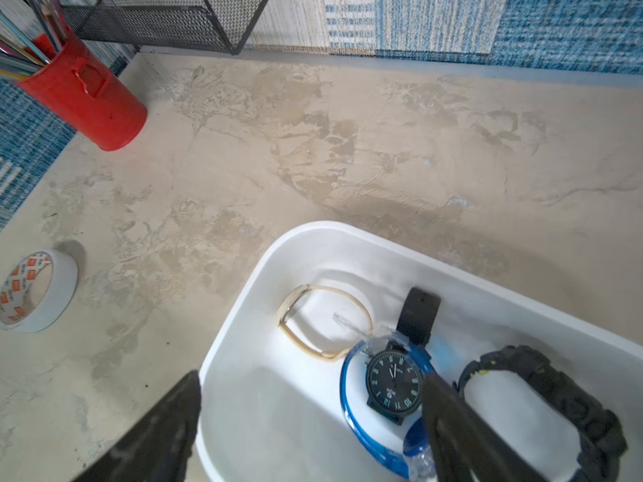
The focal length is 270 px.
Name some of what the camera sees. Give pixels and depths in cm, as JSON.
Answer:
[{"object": "white plastic storage box", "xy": [347, 228], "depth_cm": 19.1}, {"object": "blue translucent watch", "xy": [392, 387], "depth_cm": 20.0}]

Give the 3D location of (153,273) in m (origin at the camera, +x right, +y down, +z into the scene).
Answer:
(-0.190, 0.034, 0.298)

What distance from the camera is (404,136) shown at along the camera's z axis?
0.949 feet

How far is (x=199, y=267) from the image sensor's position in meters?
0.287

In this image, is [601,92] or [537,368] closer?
[537,368]

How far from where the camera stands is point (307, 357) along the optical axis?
227mm

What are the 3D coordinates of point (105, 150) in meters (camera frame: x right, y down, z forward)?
(-0.331, -0.129, 0.401)

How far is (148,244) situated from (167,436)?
0.968 feet

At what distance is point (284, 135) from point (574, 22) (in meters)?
0.301

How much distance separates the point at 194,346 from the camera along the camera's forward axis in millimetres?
256

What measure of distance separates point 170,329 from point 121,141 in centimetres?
29.2

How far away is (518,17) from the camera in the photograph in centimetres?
27.6

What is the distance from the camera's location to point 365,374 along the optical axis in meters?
0.214

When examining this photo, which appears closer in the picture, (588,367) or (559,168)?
(588,367)

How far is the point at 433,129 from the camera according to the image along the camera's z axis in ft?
0.933

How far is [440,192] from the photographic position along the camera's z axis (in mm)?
257

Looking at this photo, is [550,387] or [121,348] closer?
[550,387]

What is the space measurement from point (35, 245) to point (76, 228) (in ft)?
0.229
